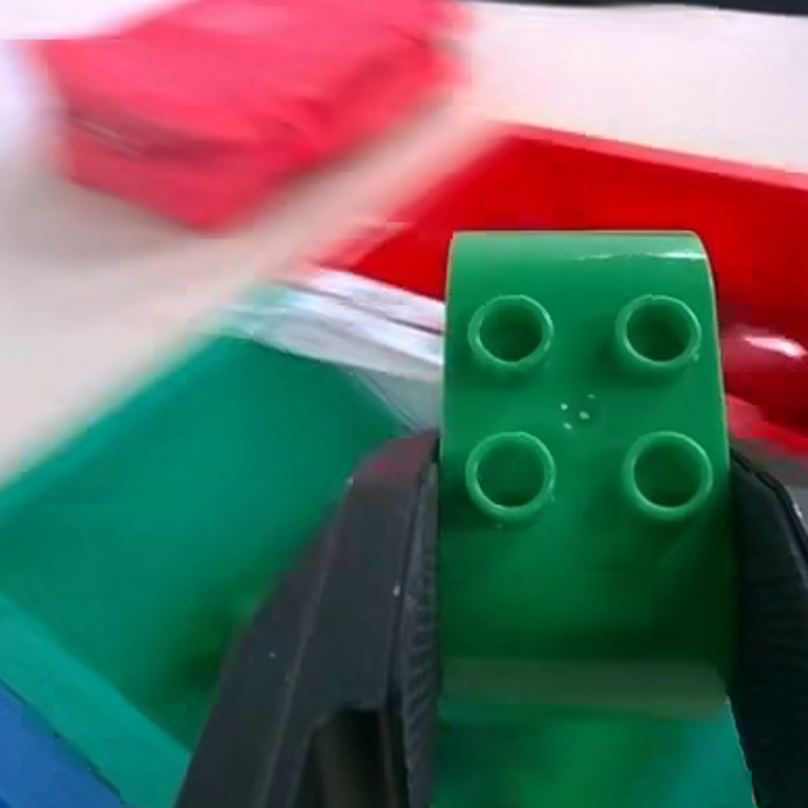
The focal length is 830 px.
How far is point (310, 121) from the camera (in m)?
0.440
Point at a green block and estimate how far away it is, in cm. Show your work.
Position in the image: (586, 534)
Endpoints: (587, 233), (587, 703)
Span in the image = 703 − 233 = 470 px
Real span ≈ 5.0 cm
Depth = focal length × real span / span in the image = 830 × 5.0 / 470 = 8.8 cm
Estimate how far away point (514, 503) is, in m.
0.084
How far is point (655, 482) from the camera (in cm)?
8.2
